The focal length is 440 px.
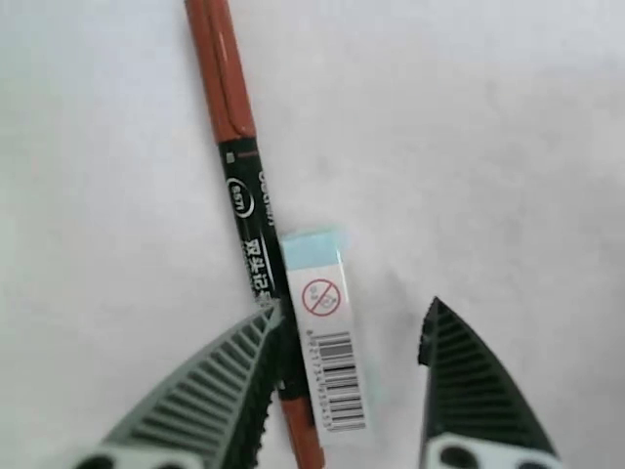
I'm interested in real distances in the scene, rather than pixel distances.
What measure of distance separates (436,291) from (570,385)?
0.179 feet

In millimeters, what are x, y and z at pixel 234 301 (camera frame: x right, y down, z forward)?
(-27, 23, 154)

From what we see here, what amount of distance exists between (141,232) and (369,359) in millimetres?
91

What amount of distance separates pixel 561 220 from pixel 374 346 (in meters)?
0.072

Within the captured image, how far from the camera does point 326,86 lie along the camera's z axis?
0.455 feet

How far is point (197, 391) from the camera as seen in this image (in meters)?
0.093

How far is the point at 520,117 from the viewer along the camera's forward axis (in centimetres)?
13.4

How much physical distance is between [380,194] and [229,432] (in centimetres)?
8.6

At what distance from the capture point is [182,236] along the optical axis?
0.500ft

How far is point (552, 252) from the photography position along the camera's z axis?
0.459 feet

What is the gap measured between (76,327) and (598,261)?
0.590 feet

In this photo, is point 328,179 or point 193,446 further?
point 328,179

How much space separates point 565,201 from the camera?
0.448ft

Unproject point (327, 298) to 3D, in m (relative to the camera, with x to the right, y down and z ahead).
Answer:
(0.004, 0.019, 0.133)

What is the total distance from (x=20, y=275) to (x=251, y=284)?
89mm

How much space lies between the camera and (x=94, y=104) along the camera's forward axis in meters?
0.148

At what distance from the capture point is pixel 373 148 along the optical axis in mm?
140

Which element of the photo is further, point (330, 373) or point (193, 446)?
point (330, 373)

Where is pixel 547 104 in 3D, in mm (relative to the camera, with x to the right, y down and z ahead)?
(70, -40, 132)

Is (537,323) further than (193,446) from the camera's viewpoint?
Yes

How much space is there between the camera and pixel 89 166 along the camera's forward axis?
0.152 m
